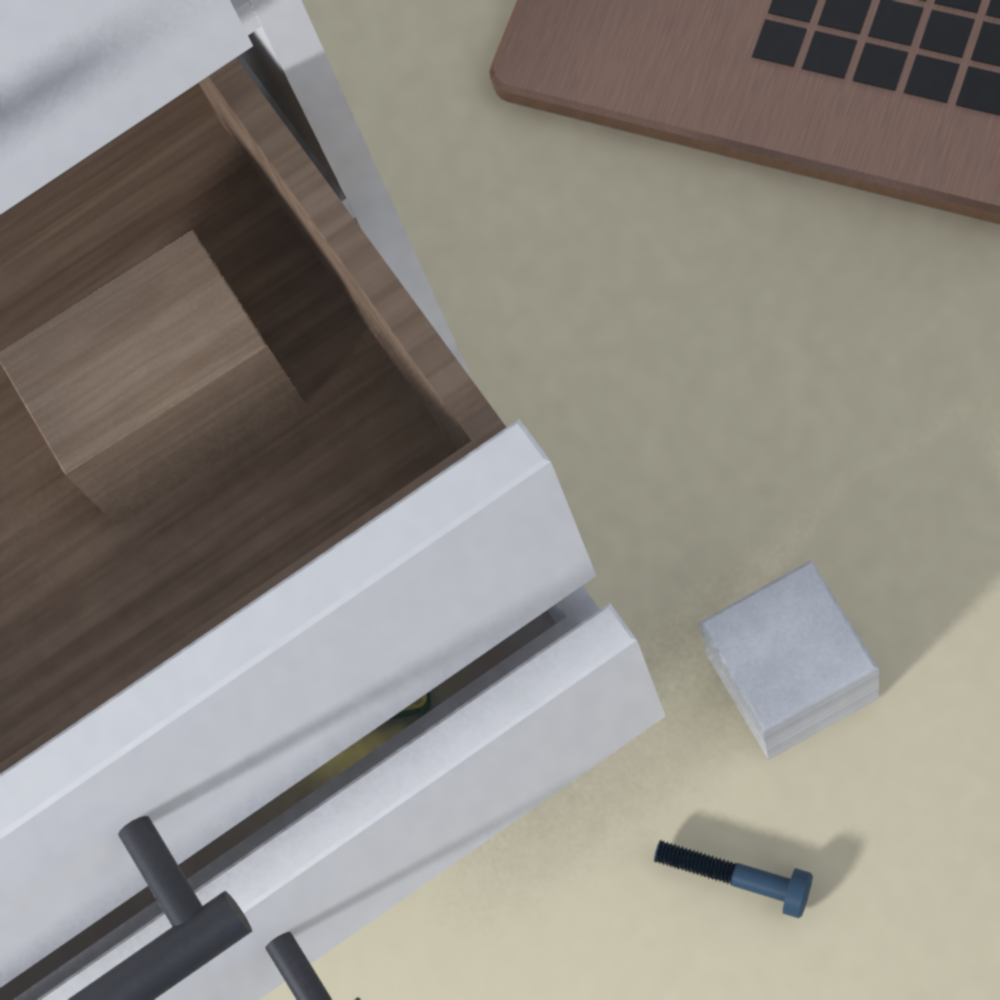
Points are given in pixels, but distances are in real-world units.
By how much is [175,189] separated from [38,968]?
0.225 m

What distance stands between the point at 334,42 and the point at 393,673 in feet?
1.314

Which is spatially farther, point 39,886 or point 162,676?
point 39,886

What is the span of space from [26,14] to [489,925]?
0.382 meters

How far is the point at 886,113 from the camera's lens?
776mm

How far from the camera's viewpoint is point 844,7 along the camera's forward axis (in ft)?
2.598

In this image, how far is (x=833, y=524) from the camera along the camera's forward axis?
74.2 centimetres

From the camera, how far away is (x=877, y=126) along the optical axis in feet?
2.544

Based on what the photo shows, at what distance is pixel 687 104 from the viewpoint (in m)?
0.790

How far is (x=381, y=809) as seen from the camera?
535mm

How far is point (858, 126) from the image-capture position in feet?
2.548

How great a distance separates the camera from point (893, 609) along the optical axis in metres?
0.729

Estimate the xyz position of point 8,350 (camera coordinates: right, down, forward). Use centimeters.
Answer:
(-12.0, -3.7, 53.1)

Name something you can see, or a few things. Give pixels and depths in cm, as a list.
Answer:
- cube (790, 659): 68.6 cm
- block (149, 379): 52.2 cm

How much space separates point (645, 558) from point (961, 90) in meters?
0.204

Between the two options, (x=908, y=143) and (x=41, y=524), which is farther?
(x=908, y=143)

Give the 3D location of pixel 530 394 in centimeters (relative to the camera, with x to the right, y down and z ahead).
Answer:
(1.1, -3.8, 77.6)

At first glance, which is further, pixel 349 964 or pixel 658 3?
pixel 658 3
